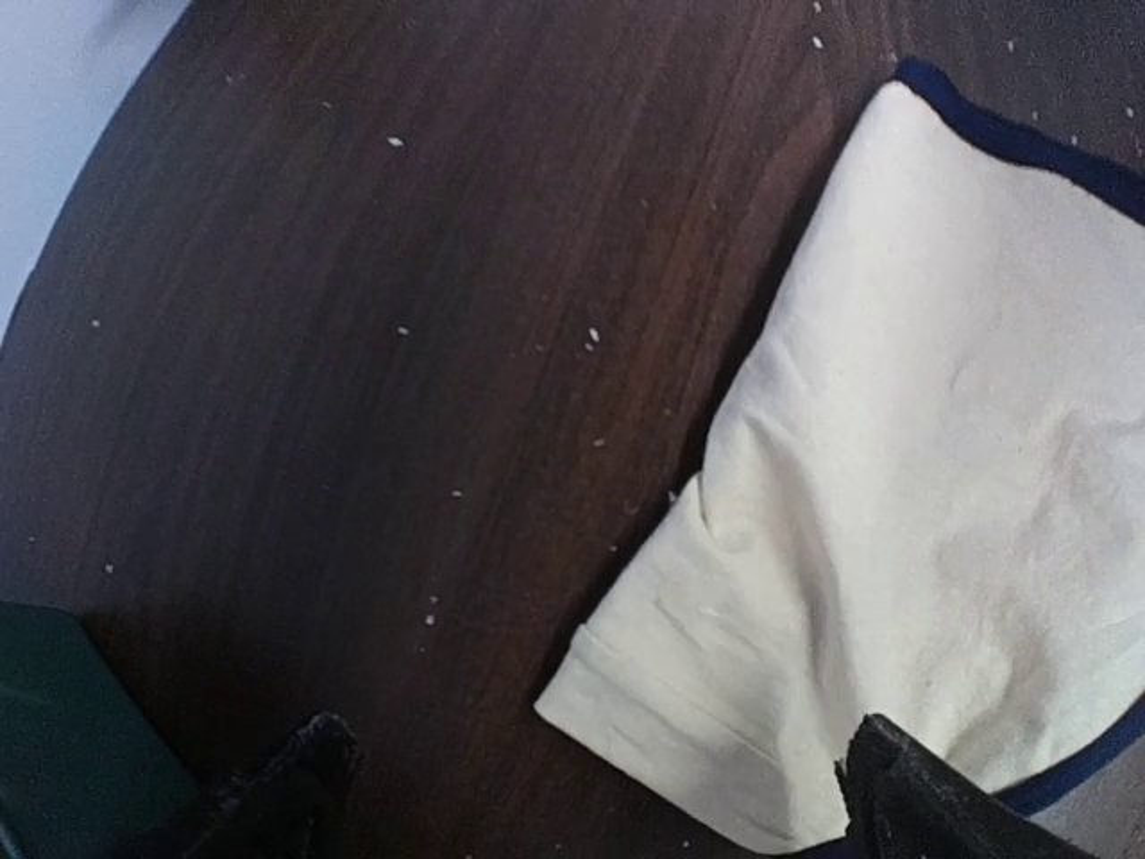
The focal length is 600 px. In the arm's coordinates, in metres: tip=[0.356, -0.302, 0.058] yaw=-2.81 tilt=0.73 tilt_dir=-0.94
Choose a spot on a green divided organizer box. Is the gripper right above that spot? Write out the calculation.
Green divided organizer box: pixel (120, 773)
Where the gripper would land: (634, 722)
Error right in the picture ≈ -0.152 m
Error up in the picture ≈ -0.039 m
Picture right, in the arm's axes = (cos(yaw), sin(yaw)) = (cos(-2.81), sin(-2.81)) = (-0.946, -0.326)
Picture up, in the arm's axes = (-sin(yaw), cos(yaw)) = (0.326, -0.946)
Move = error right * picture right + error up * picture up = -0.152 * (-0.946, -0.326) + (-0.039) * (0.326, -0.946) = (0.131, 0.086) m
Target = tip + move = (0.356, -0.302) + (0.131, 0.086) = (0.487, -0.216) m
Length of the move = sqrt(0.131^2 + 0.086^2) = 0.157 m
Lined up (within 0.02 m)? 0.157 >= 0.02, so no
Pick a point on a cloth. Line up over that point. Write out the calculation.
Cloth: pixel (904, 532)
Where the gripper would land: (634, 722)
Error right in the picture ≈ 0.061 m
Error up in the picture ≈ 0.040 m
Picture right, in the arm's axes = (cos(yaw), sin(yaw)) = (cos(-2.81), sin(-2.81)) = (-0.946, -0.326)
Picture up, in the arm's axes = (-sin(yaw), cos(yaw)) = (0.326, -0.946)
Move = error right * picture right + error up * picture up = 0.061 * (-0.946, -0.326) + 0.040 * (0.326, -0.946) = (-0.045, -0.058) m
Target = tip + move = (0.356, -0.302) + (-0.045, -0.058) = (0.311, -0.360) m
Length of the move = sqrt((-0.045)^2 + (-0.058)^2) = 0.073 m
Lined up before moving (within 0.02 m)? 0.073 >= 0.02, so no
